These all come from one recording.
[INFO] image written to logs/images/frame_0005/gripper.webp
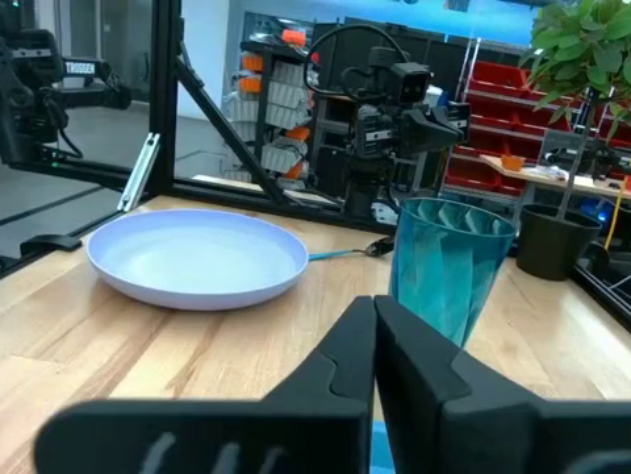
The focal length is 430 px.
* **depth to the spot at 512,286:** 61.5 cm
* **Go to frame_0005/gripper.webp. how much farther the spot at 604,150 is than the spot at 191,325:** 186.5 cm
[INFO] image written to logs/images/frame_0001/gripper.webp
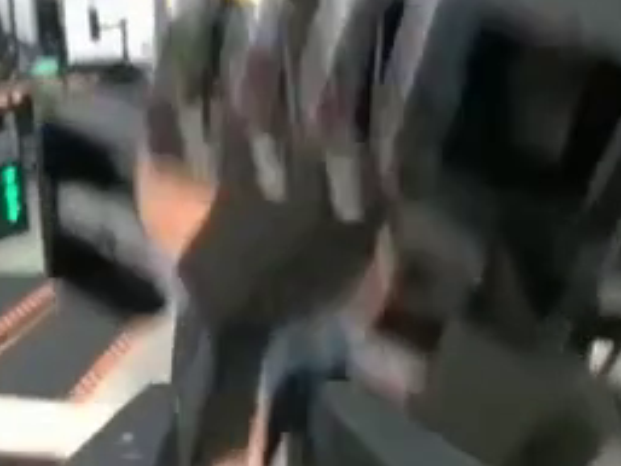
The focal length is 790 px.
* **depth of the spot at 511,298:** 16.0 cm
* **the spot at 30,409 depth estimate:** 62.2 cm
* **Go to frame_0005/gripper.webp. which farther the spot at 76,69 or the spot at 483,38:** The spot at 483,38
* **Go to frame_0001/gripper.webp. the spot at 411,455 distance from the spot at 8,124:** 583.0 cm
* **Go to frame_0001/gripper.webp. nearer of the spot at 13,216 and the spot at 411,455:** The spot at 411,455
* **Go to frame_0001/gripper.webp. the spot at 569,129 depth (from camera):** 13.9 cm
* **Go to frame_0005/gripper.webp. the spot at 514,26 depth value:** 360.4 cm
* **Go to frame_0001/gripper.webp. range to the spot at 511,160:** 14.9 cm
